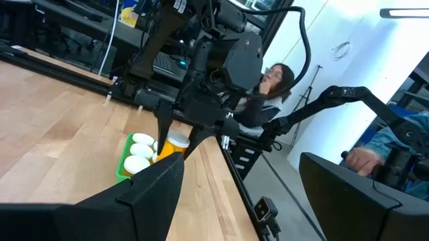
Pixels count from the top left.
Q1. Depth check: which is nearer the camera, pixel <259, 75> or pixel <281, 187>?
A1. pixel <259, 75>

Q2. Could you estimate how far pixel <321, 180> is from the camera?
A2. ~0.08 meters

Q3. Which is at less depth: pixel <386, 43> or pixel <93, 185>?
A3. pixel <93, 185>

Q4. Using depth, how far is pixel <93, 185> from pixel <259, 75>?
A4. ~0.35 meters

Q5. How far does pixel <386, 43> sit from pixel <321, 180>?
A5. ~3.29 meters

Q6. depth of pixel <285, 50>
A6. ~3.26 meters

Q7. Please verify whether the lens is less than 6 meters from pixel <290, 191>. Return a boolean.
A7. true

